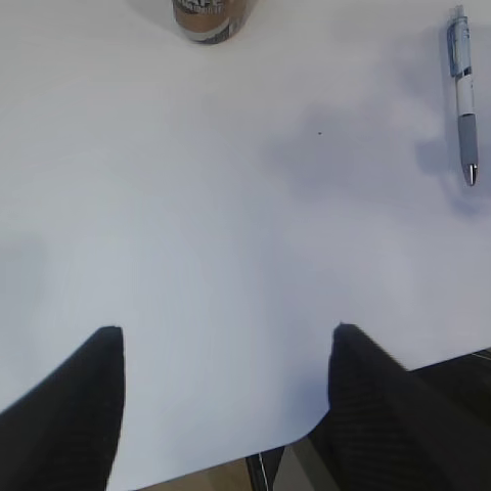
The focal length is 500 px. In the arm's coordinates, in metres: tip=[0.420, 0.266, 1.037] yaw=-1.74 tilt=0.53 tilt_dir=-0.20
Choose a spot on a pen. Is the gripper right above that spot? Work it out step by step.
Pen: at (457, 31)
Spot straight below the gripper: (218, 326)
Offset right in the image ≈ 0.190 m
Offset up in the image ≈ 0.234 m
Image right, in the arm's axes = (cos(yaw), sin(yaw)) = (cos(-1.74), sin(-1.74)) = (-0.168, -0.986)
Image up, in the arm's axes = (-sin(yaw), cos(yaw)) = (0.986, -0.168)
Move = offset right × image right + offset up × image up = 0.190 × (-0.168, -0.986) + 0.234 × (0.986, -0.168) = (0.199, -0.227) m
Goal = tip + move = (0.420, 0.266) + (0.199, -0.227) = (0.619, 0.039) m
Distance to move = √(0.199² + (-0.227)²) = 0.302 m
Lined up (within 0.02 m)? 0.302 ≥ 0.02, so no
